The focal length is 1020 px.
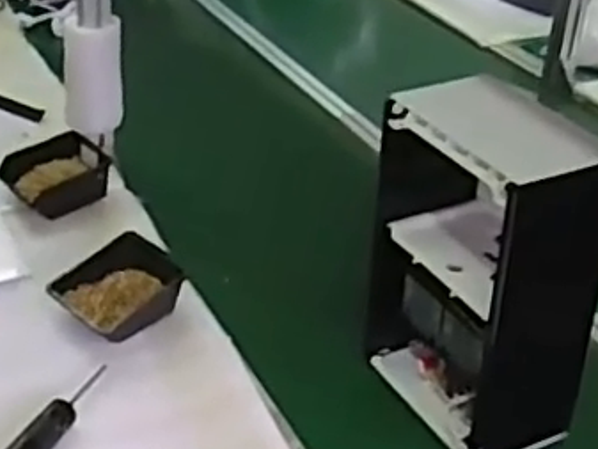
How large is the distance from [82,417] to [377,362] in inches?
13.93

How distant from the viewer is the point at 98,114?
4.896ft

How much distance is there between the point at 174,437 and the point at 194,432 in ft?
0.071

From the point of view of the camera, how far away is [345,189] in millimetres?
1792

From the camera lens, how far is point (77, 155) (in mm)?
1515

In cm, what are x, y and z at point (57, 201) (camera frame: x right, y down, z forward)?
(-34.3, -3.2, 143.0)

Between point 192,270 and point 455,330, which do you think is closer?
point 455,330

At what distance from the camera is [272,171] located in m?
1.965

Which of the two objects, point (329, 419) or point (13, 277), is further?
point (13, 277)

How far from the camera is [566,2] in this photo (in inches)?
73.37

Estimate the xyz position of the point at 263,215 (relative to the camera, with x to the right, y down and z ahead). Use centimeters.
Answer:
(-6.9, -1.7, 197.6)

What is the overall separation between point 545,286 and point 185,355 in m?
0.435

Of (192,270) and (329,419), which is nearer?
(329,419)

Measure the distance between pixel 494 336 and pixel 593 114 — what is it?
103.2cm

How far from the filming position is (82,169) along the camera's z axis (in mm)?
1491

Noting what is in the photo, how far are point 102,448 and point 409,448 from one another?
32.6 centimetres

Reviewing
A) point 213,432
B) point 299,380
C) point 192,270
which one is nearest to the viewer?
point 213,432

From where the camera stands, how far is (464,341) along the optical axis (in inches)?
43.56

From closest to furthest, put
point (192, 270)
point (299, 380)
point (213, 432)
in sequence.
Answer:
1. point (213, 432)
2. point (299, 380)
3. point (192, 270)

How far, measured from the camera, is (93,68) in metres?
1.455

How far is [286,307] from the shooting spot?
1.334m

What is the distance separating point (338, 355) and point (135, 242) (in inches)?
11.40

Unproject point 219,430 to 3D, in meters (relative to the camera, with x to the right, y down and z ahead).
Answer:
(-0.085, 0.217, 1.085)
